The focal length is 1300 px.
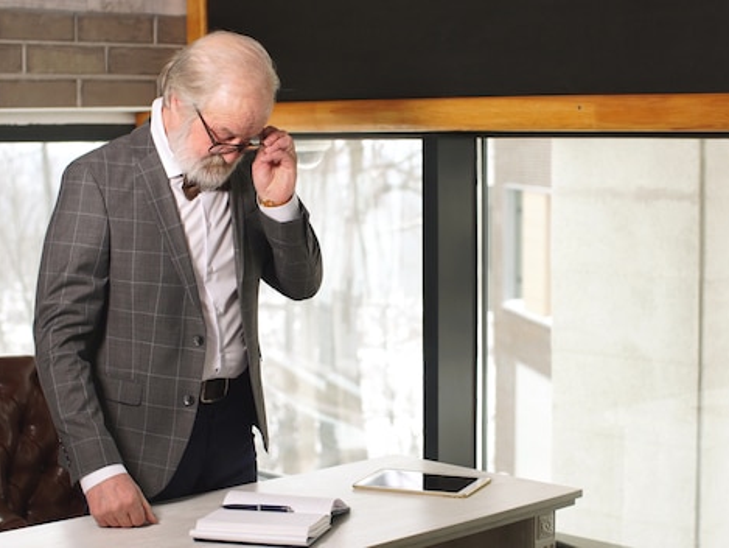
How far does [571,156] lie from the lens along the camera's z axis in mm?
3671

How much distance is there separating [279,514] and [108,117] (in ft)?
7.09

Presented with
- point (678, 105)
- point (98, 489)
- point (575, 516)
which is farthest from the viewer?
point (575, 516)

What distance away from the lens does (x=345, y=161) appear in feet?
13.7

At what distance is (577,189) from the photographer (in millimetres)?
3674

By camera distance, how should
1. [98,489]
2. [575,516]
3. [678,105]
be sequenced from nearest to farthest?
1. [98,489]
2. [678,105]
3. [575,516]

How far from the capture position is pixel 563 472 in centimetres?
382

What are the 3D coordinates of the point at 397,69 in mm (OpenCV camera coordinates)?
(93, -585, 3726)

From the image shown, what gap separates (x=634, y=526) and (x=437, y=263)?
3.06ft

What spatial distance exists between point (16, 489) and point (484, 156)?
64.0 inches

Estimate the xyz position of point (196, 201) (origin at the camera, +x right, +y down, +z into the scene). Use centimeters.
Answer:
(-38, -16, 295)

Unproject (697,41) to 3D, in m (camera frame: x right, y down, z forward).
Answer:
(0.81, -0.57, 3.16)

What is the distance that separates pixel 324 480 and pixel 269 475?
155 centimetres

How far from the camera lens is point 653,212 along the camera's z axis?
3.52m

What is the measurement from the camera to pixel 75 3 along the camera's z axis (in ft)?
13.5

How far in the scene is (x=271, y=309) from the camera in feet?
14.6

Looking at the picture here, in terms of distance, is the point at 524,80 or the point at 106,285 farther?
the point at 524,80

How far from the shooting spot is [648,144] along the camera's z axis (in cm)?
349

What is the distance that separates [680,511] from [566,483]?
0.39m

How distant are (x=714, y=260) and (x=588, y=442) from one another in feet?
2.23

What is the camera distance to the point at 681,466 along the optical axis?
11.5 feet

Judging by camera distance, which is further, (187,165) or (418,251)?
(418,251)
